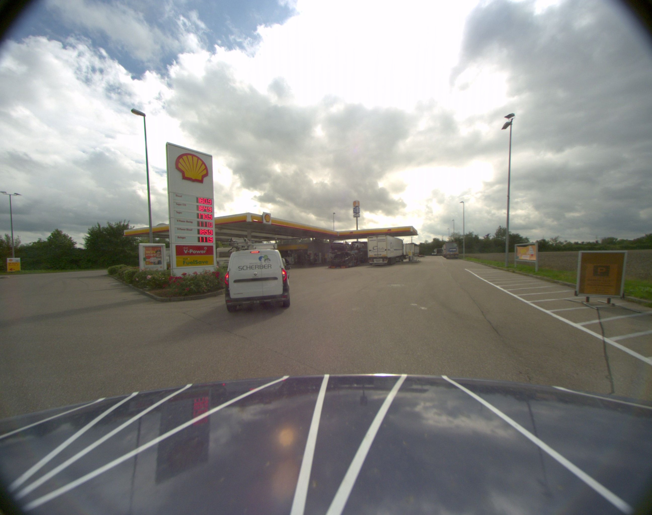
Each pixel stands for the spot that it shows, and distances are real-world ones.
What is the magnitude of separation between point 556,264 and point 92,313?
2644 cm

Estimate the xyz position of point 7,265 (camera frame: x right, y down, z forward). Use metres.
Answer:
(-50.57, 0.88, 36.18)

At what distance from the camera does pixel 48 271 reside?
37.4 metres

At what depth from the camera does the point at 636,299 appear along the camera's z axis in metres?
6.63

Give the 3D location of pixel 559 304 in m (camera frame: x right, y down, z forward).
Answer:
(7.13, 1.36, 7.04)

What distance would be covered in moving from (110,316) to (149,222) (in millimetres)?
12271

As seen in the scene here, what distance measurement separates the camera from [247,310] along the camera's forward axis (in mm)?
7496

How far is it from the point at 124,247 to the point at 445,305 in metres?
60.3

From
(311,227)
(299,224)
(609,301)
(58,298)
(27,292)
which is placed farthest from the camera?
(311,227)

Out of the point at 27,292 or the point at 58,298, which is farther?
the point at 27,292

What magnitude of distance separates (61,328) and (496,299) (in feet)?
42.3

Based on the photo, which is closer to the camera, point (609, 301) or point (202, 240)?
point (609, 301)

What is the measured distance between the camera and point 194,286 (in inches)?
384

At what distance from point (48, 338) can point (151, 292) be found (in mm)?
7047

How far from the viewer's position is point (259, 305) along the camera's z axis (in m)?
6.14

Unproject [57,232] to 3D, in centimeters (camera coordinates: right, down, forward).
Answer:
(-4837, -485, 4112)

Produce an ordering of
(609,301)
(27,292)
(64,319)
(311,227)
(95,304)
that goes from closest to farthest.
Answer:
(609,301) < (64,319) < (95,304) < (27,292) < (311,227)

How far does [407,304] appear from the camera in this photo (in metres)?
7.42

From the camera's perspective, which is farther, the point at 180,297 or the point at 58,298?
the point at 58,298

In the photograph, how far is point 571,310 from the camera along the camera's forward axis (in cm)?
626

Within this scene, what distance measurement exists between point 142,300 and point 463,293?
44.7ft

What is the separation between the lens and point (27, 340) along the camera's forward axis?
507 cm

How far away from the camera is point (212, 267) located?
1219 cm
